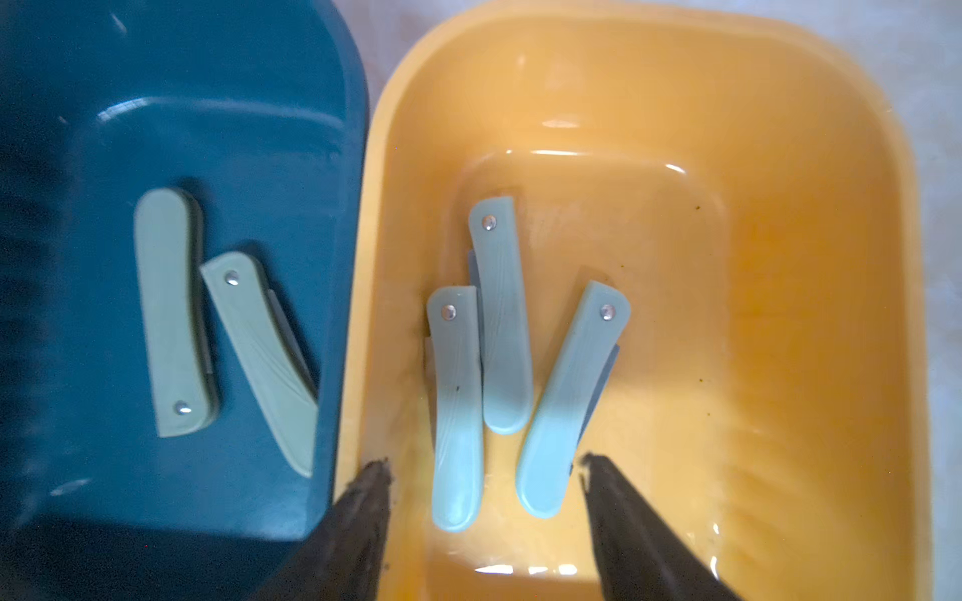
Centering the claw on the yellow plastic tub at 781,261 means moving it 12 cm right and 4 cm up.
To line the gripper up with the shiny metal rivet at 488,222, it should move 0 cm right and 5 cm up.
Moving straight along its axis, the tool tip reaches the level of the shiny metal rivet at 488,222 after 9 cm.
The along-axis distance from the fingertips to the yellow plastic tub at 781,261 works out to 7 cm.
